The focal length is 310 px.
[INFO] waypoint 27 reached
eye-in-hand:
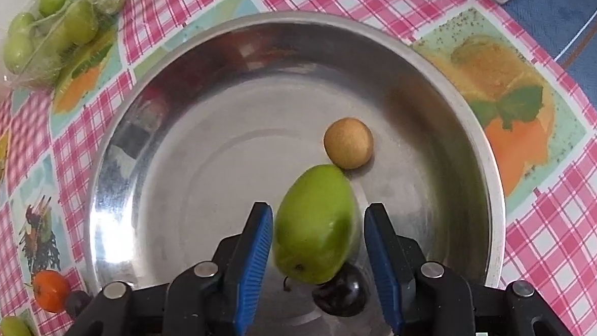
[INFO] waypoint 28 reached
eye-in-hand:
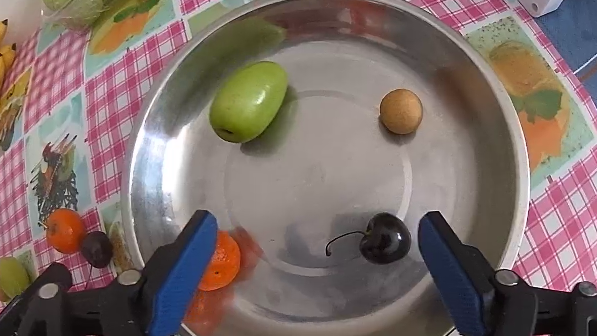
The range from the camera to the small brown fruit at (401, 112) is 16.8 centimetres.
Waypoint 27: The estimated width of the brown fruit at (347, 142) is 2.5 centimetres.
